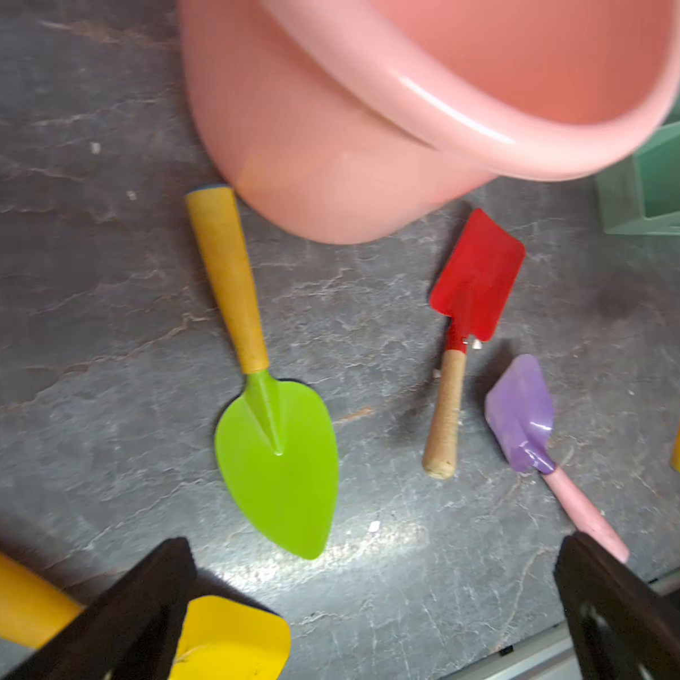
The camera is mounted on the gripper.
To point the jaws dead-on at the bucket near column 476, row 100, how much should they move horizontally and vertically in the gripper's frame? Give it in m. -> 0.026 m to the right and 0.095 m up should do it.
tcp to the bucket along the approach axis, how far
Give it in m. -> That'd be 0.051 m.
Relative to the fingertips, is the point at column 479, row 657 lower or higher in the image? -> The point at column 479, row 657 is lower in the image.
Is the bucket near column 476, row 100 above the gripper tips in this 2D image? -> Yes.
